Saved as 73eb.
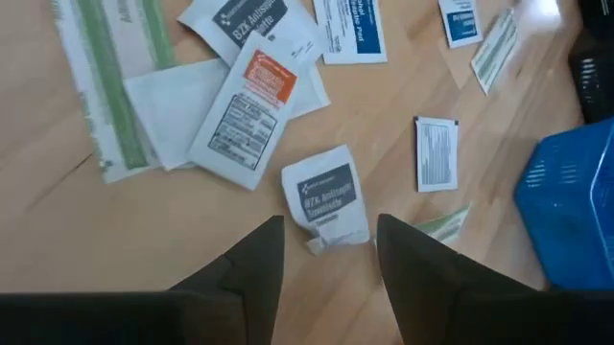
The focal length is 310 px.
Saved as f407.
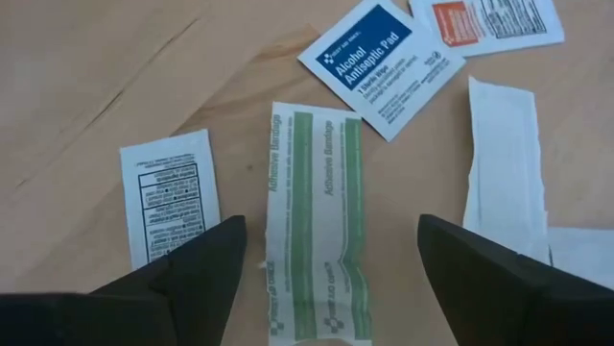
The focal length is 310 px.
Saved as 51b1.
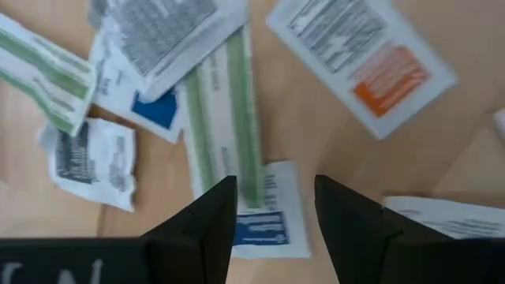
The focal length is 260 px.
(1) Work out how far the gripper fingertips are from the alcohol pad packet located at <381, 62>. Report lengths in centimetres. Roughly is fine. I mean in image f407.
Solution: 7 cm
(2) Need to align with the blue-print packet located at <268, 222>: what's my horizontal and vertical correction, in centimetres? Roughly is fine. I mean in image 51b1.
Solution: 0 cm left, then 2 cm down
